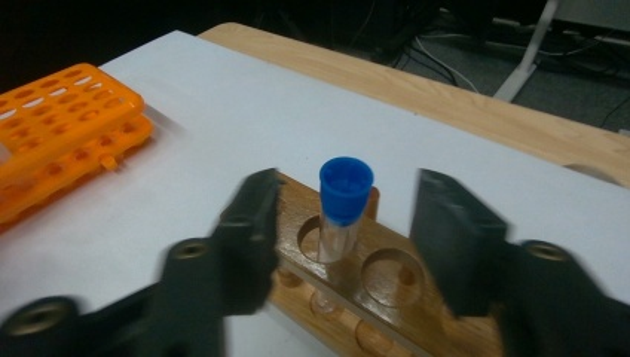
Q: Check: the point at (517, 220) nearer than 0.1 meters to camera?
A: no
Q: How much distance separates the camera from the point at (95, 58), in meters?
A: 0.952 meters
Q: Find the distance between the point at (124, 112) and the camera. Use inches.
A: 10.8 inches
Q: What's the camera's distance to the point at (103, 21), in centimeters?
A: 94.1 centimeters
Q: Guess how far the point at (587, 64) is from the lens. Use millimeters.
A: 1452 millimeters
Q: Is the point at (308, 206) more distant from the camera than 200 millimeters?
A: no
